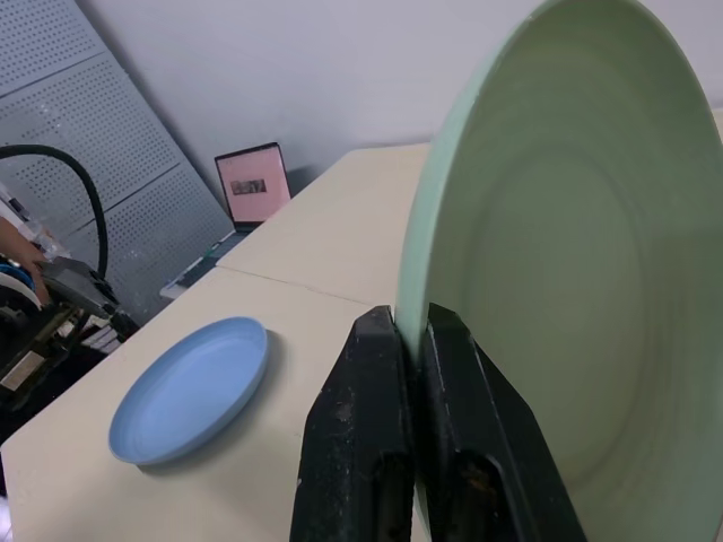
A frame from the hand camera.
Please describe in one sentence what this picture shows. A black gripper holds a pale green plate by its rim above a light-coloured table, on which a blue plate rests, while an open laptop and other equipment are visible in the background.
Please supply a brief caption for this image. Gripper holding a green plate
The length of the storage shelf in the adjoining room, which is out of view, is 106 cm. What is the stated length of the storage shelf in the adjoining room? 106 cm
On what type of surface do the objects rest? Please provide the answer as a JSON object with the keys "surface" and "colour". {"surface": "table", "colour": "cream"}
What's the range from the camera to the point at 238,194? 1089 millimeters
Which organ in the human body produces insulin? The pancreas
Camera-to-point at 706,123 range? 162 millimeters
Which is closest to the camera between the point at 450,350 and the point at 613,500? The point at 450,350
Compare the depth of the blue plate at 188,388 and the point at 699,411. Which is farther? The blue plate at 188,388
